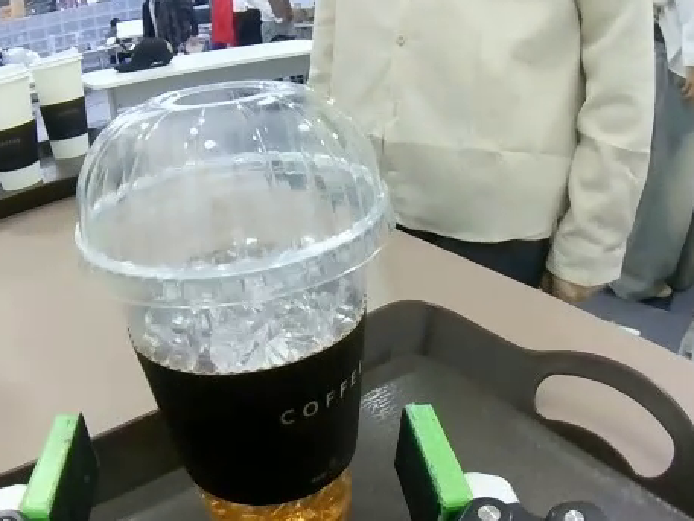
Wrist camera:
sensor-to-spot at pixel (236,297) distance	108 mm
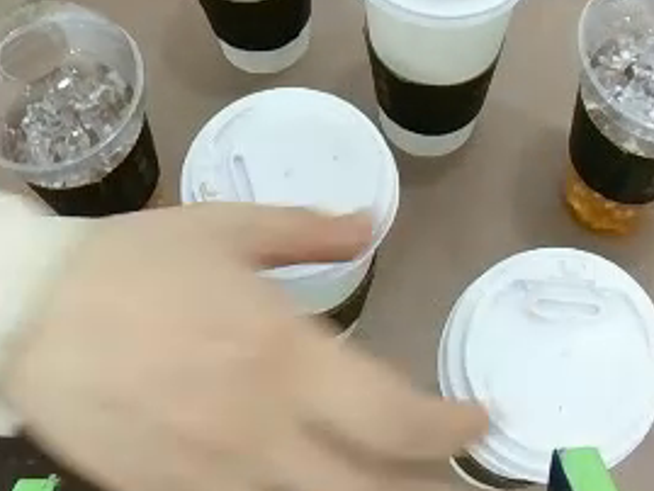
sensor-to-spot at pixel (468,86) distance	471 mm
